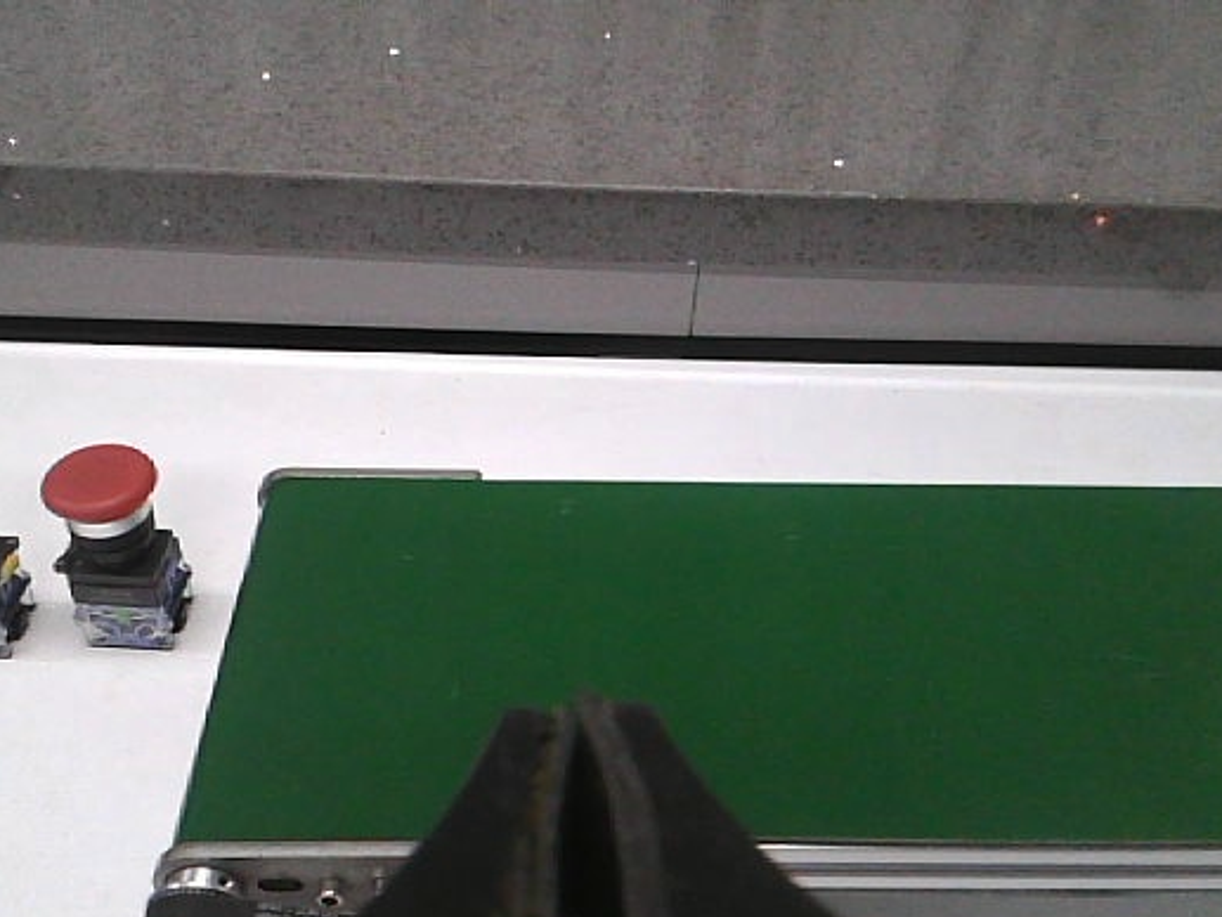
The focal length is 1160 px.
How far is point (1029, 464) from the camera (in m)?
0.544
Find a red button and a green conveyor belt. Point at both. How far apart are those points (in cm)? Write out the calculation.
Red button: at (100, 483), depth ≈ 40.4 cm
Green conveyor belt: at (878, 662), depth ≈ 36.4 cm
Difference across the image ≈ 26.6 cm
Depth difference = 40.4 - 36.4 = 4.0 cm
Straight-line distance = √(difference across the image² + depth difference²) = √(26.6² + 4.0²) = 26.9 cm
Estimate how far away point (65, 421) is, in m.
0.547
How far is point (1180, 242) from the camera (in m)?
0.565
